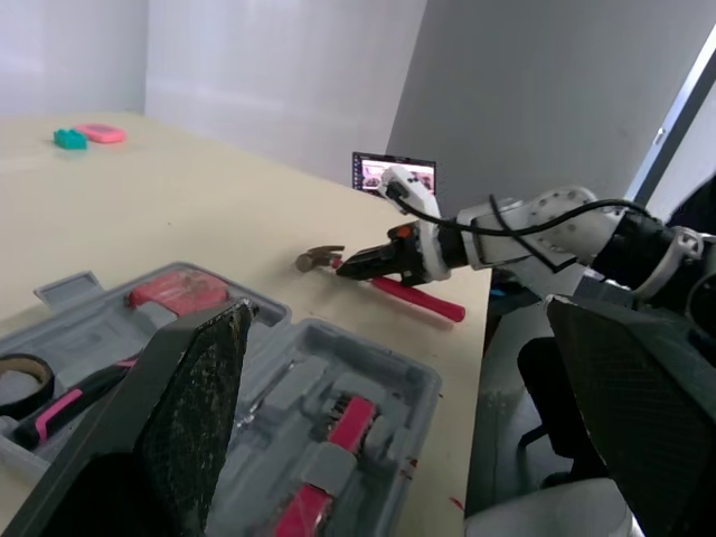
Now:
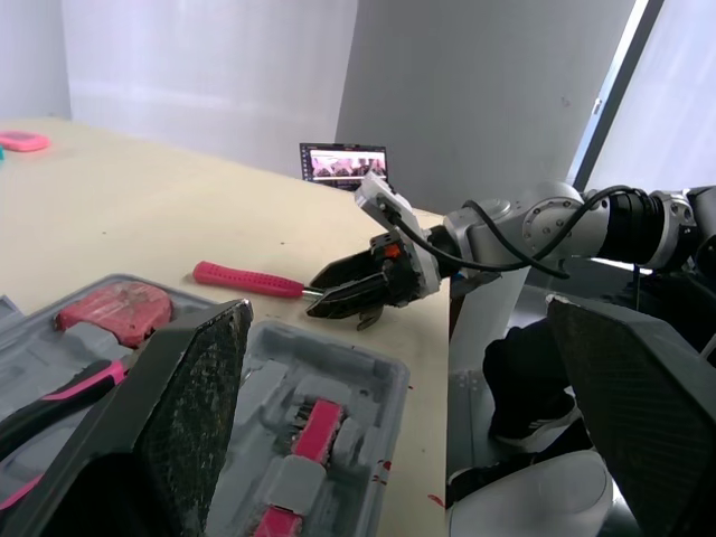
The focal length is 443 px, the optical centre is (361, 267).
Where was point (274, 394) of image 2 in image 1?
[314, 386]
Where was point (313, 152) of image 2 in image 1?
[365, 162]
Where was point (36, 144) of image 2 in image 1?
[115, 137]
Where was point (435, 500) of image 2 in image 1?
[456, 503]
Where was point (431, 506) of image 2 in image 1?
[451, 508]
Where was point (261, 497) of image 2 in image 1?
[297, 474]
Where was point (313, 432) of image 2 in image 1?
[348, 424]
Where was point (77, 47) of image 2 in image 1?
[158, 49]
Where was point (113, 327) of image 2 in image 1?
[176, 308]
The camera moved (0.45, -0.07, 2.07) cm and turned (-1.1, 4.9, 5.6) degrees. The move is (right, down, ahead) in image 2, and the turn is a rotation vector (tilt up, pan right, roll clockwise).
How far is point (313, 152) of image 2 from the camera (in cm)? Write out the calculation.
In image 1: (365, 162)
Lens distortion: small
Without the rotation = (365, 162) rotated by (1.1, -4.9, -5.6) degrees = (316, 155)
Disparity in x = 316 - 313 = 3 px, too small to triangulate
Estimated depth ≈ 105.6 cm
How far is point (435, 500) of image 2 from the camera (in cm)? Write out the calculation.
In image 1: (456, 503)
Lens distortion: small
Without the rotation = (456, 503) rotated by (1.1, -4.9, -5.6) degrees = (438, 480)
Disparity in y = 480 - 500 = -20 px
Pixels from centre = 480 - 267 = 213 px
Depth = (focal length × move down - pixels from centre × move ahead) / disparity = (443 × (-0.07) - 213 × 2.07) / (-20) = (-31.01 - 440.91) / (-20) = -471.92 / (-20) = 23.6 cm
